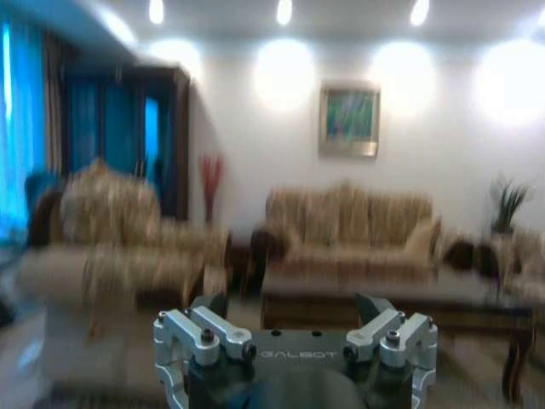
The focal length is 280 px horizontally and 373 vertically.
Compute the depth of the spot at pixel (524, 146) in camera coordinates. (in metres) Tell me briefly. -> The spot at pixel (524, 146) sits 3.56 metres from the camera.
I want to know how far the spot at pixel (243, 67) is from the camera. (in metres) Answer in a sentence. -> The camera is separated from the spot at pixel (243, 67) by 3.72 metres.
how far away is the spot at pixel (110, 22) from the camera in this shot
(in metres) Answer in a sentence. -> The estimated depth of the spot at pixel (110, 22) from the camera is 3.24 metres.
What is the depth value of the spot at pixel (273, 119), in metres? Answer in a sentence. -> The spot at pixel (273, 119) is at a depth of 3.72 metres.
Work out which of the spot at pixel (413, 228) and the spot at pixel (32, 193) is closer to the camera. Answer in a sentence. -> Between the spot at pixel (32, 193) and the spot at pixel (413, 228), the nearer to the camera turns out to be the spot at pixel (32, 193).
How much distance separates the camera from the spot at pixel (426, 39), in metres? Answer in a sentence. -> The distance from the camera to the spot at pixel (426, 39) is 3.59 metres.
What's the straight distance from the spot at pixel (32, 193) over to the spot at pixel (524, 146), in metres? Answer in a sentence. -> The actual distance between the spot at pixel (32, 193) and the spot at pixel (524, 146) is close to 5.71 metres.
